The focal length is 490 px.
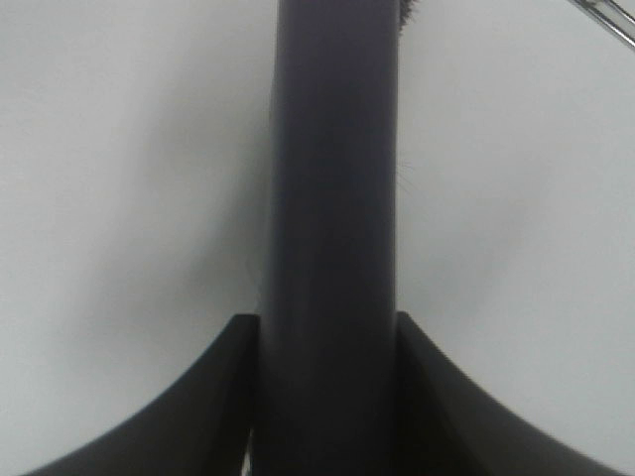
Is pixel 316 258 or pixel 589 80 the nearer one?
pixel 316 258

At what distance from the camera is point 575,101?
22.6cm

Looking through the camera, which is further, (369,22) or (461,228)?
(461,228)

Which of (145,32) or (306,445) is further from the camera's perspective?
(145,32)

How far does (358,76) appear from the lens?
10.5 centimetres

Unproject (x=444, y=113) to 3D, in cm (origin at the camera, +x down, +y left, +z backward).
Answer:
(-4.4, -5.2, -20.5)

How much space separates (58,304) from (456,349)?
162mm

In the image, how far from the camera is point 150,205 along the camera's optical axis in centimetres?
17.3

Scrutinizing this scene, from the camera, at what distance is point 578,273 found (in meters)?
0.24

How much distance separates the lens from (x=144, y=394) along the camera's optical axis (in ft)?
0.60

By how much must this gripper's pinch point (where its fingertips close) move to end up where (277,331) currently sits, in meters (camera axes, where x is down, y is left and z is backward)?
(-0.010, 0.008, 0.024)

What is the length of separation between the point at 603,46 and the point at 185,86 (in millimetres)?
187

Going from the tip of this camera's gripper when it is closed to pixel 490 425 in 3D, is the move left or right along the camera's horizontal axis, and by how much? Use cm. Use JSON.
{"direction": "right", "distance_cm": 2.5}

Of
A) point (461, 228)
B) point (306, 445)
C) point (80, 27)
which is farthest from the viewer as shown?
point (461, 228)

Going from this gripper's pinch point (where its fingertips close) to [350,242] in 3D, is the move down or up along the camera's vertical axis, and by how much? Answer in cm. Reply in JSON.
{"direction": "up", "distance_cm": 2.7}

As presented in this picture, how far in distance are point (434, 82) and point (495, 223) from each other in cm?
6.8

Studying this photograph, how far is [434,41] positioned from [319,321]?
14.6 cm

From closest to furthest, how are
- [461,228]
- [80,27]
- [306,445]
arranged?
[306,445]
[80,27]
[461,228]

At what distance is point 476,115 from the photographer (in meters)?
0.21

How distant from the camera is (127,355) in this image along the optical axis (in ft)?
0.58

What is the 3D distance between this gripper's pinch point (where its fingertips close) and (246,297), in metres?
0.07

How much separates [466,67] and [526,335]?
0.413ft

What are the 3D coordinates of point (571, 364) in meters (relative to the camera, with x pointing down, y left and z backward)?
(0.071, -0.124, -0.246)

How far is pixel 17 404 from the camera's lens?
0.553 feet

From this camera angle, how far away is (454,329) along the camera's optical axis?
0.726 feet

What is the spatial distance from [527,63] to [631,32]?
0.06 metres

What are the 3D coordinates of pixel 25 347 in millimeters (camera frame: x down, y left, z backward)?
(42, 97, -167)
